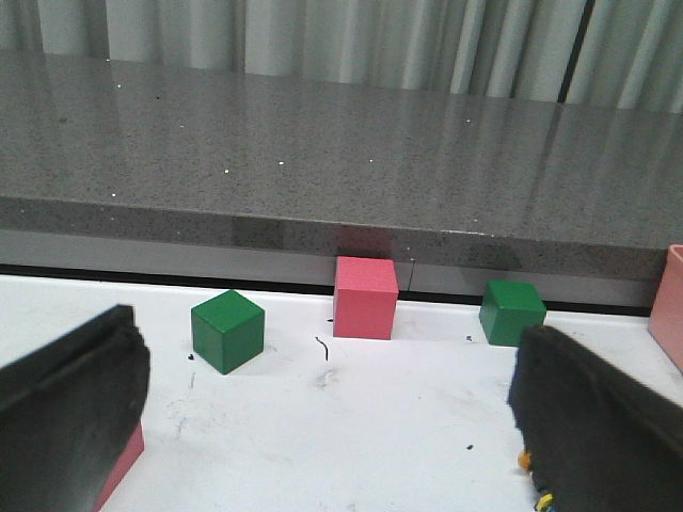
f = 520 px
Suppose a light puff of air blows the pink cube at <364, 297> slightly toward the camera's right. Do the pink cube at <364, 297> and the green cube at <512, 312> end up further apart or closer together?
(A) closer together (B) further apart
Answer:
(A)
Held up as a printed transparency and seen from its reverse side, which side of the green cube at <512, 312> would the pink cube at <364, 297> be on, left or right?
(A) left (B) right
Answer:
(B)
